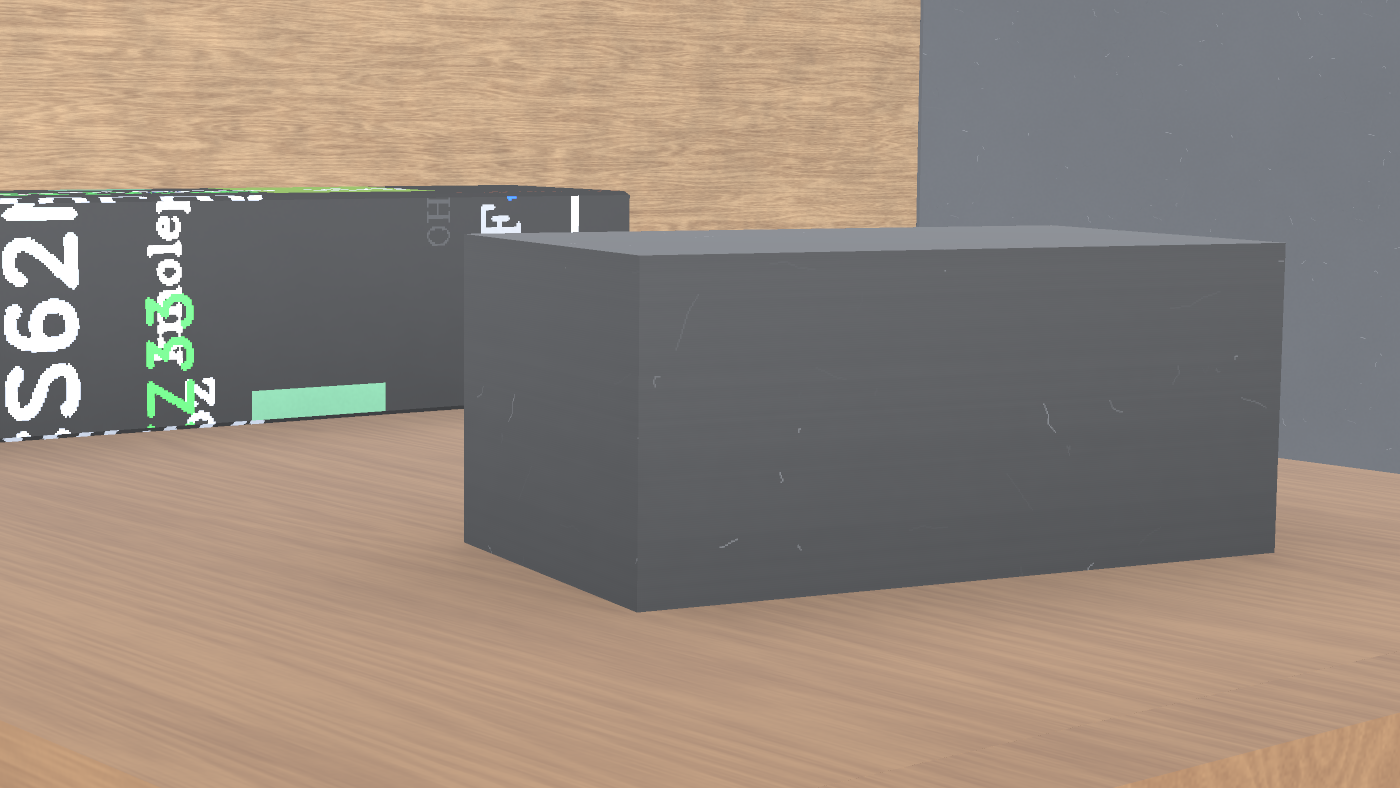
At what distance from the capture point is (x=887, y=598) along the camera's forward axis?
11.86 inches

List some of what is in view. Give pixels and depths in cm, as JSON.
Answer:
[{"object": "block", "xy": [866, 406], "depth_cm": 30.3}]

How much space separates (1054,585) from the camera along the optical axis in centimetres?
31.1

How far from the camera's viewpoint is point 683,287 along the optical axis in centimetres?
28.9

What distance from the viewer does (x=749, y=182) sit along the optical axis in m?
4.165

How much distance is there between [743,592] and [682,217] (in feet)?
12.428

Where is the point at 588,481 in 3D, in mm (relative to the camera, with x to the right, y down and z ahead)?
(-13, 11, 301)

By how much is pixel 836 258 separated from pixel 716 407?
0.024 m

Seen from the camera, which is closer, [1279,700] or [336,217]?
[1279,700]

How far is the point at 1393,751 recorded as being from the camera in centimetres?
24.4

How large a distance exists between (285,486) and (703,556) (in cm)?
11.2

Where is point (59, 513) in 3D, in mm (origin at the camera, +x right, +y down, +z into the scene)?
(-92, 17, 358)

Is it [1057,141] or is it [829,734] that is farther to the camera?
[1057,141]

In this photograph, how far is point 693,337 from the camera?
0.291 m

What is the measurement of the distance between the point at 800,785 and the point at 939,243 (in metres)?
0.118

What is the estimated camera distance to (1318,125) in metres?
0.715

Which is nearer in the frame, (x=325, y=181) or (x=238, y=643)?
(x=238, y=643)

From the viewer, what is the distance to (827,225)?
429.5cm
